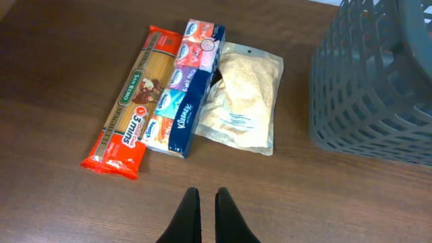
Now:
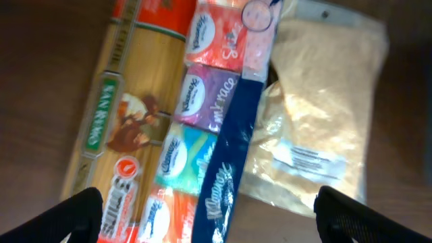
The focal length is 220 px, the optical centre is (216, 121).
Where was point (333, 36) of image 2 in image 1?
[252, 60]
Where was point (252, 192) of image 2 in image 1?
[207, 135]
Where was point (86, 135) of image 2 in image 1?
[123, 95]
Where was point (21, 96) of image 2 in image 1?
[90, 83]
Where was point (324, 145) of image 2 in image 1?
[247, 111]
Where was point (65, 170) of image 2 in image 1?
[105, 119]
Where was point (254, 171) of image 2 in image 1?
[208, 124]
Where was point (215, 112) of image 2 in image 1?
[186, 83]
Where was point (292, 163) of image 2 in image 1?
[230, 121]
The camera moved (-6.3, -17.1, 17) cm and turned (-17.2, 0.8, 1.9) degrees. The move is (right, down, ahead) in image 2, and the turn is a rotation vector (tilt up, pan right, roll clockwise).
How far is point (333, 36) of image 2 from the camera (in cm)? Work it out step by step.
Match in image 1: (252, 60)
Lens distortion: small
With the camera's turn undone = (252, 60) rotated by (17.2, -0.8, -1.9) degrees = (250, -21)
Disparity in x = 250 - 333 = -83 px
Pixels from centre = 250 - 216 = 34 px
Depth = (focal length × move right - pixels from centre × move ahead) / disparity = (220 × (-6.3) - 34 × 17) / (-83) = (-1386 - 578) / (-83) = -1964 / (-83) = 23.7 cm
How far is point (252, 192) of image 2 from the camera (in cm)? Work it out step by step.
Match in image 1: (207, 135)
Lens distortion: small
With the camera's turn undone = (207, 135) rotated by (17.2, -0.8, -1.9) degrees = (203, 68)
Disparity in y = 68 - 192 = -124 px
Pixels from centre = 68 - 121 = -53 px
Depth = (focal length × move down - pixels from centre × move ahead) / disparity = (220 × (-17.1) - (-53) × 17) / (-124) = (-3762 - (-901)) / (-124) = -2861 / (-124) = 23.1 cm
